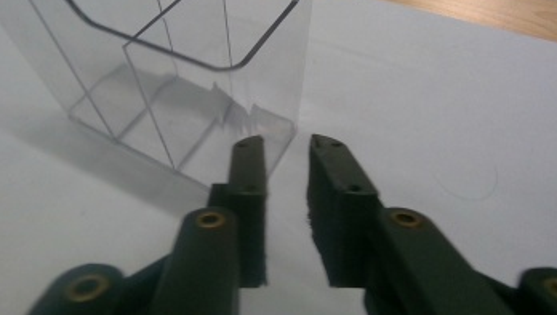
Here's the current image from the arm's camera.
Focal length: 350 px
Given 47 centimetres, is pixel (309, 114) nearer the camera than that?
yes

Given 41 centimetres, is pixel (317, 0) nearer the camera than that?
yes

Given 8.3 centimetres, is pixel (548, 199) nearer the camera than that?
no

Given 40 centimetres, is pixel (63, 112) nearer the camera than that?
yes

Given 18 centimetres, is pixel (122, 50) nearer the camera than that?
yes

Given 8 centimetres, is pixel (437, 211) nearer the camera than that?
no

